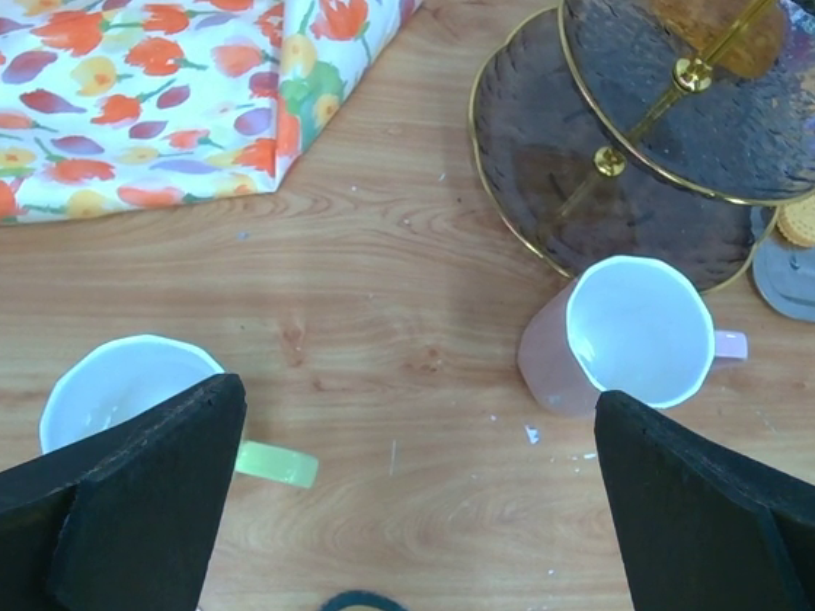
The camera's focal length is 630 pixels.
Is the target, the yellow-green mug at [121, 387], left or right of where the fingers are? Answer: left
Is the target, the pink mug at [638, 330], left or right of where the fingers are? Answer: right
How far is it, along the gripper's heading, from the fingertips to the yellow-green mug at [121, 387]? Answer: approx. 9.1cm
